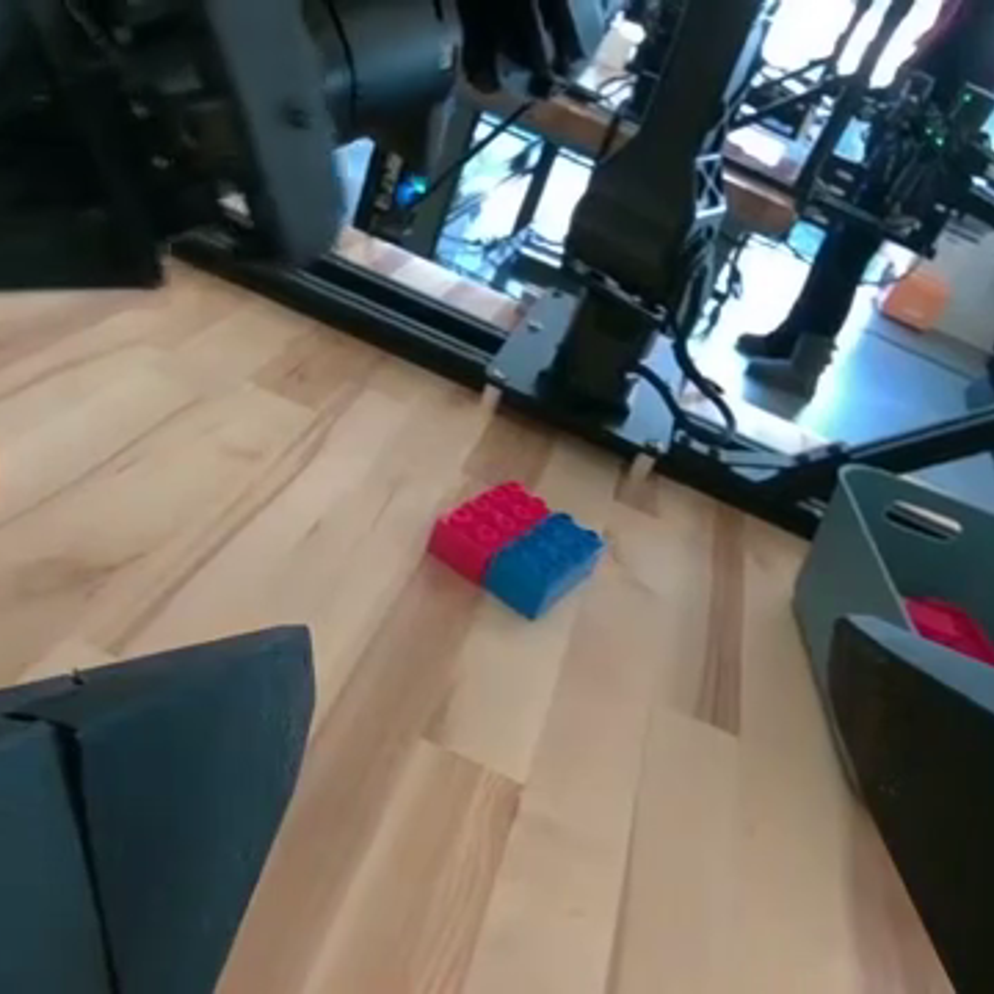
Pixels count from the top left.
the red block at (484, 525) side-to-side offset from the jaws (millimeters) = left 14
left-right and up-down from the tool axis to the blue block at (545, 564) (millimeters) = right 15 / down 115
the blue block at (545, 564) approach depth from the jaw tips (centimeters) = 29
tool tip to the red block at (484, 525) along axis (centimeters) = 31
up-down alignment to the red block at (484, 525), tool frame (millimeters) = down 102
